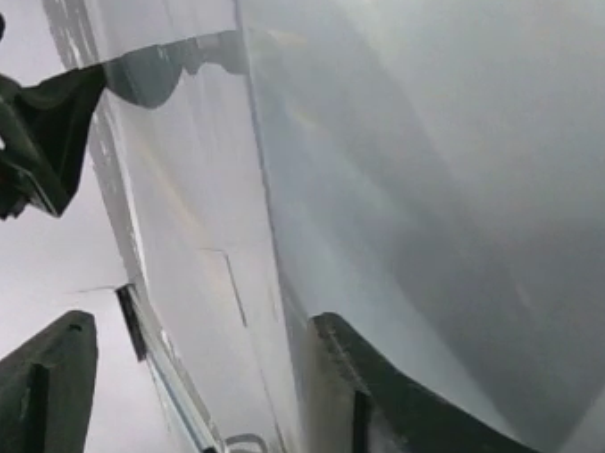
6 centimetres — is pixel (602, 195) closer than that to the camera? No
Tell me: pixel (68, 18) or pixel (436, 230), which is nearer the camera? Pixel (436, 230)
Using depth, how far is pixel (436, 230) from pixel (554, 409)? Approximately 3.6 centimetres
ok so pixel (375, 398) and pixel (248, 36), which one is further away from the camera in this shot Pixel (248, 36)
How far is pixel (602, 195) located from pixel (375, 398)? Approximately 3.7 centimetres
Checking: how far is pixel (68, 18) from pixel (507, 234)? Approximately 41.2 centimetres
